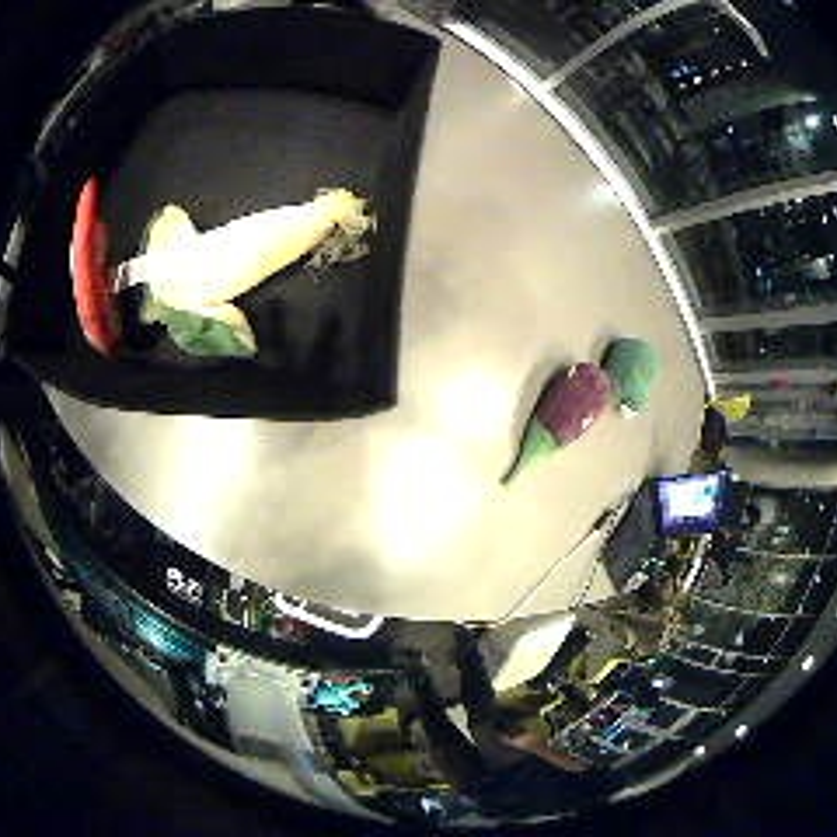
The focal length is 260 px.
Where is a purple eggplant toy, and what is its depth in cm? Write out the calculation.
Position in the image: (573, 399)
Endpoints: (535, 409), (567, 441)
Span in pixels = √((567 − 535)² + (441 − 409)²) = 45 px
Physical span ≈ 6.2 cm
Distance from the camera = focal length × physical span ÷ span in pixels = 260 × 6.2 ÷ 45 = 35.8 cm
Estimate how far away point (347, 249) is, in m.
0.24
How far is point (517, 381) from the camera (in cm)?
36.6
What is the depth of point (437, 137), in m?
0.32
